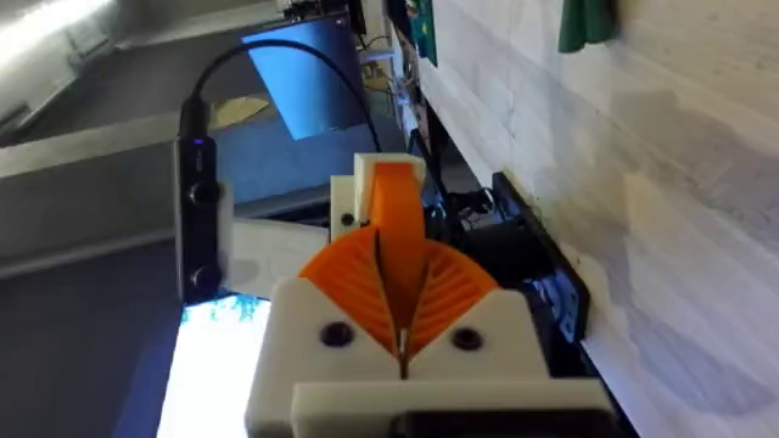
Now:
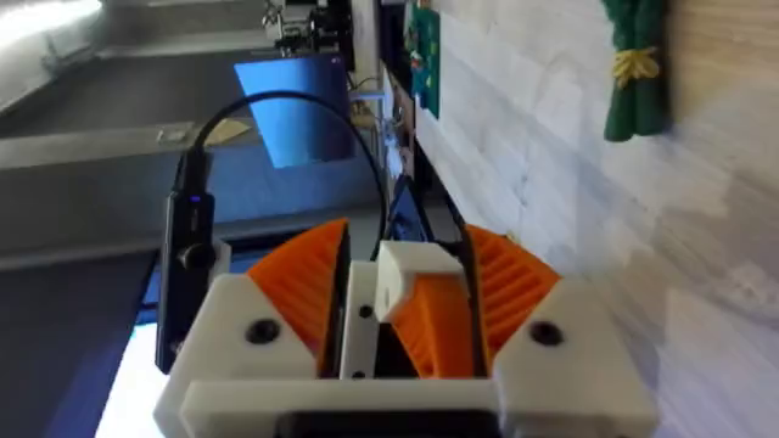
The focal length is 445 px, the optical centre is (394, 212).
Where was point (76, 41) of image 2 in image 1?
[94, 35]
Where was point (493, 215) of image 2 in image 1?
[490, 153]
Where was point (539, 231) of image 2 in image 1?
[528, 160]
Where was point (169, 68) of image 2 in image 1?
[186, 52]
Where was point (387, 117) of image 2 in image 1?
[398, 76]
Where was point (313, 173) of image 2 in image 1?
[333, 142]
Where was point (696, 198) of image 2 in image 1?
[644, 97]
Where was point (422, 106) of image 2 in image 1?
[422, 55]
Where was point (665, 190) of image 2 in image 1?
[619, 95]
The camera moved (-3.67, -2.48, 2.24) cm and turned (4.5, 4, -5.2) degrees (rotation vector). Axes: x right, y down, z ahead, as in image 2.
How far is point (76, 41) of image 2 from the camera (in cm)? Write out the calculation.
Same point in image 1: (94, 35)
Lens distortion: small
Corrected for the turn = (94, 35) rotated by (-4.5, -4, 5.2) degrees = (73, 39)
Disparity in x = 73 - 76 = -3 px, too small to triangulate
Depth by eye ≈ 550.1 cm
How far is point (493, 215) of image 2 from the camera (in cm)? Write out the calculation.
Same point in image 1: (490, 153)
Lens distortion: small
Corrected for the turn = (490, 153) rotated by (-4.5, -4, 5.2) degrees = (461, 196)
Disparity in x = 461 - 493 = -32 px
Pixels from centre = 461 - 394 = 67 px
Depth = (focal length * move right - pixels from centre * move ahead) / disparity = (445 * (-3.67) - 67 * 2.24) / (-32) = (-1633.15 - 150.08) / (-32) = -1783.23 / (-32) = 55.7 cm
